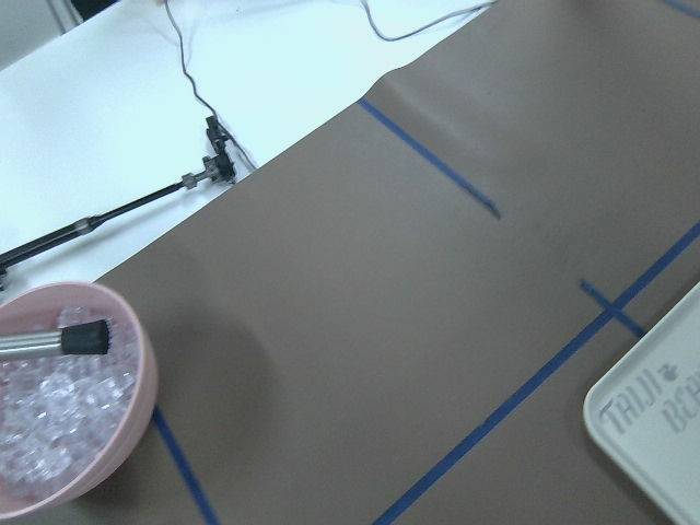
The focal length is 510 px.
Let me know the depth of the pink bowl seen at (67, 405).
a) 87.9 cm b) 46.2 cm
b

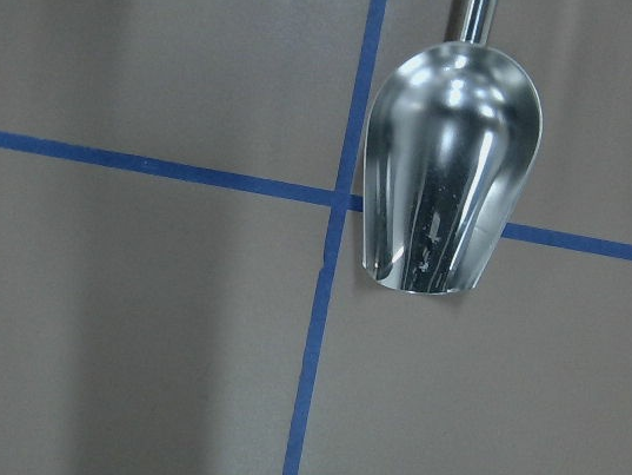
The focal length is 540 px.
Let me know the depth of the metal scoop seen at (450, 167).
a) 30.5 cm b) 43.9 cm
a

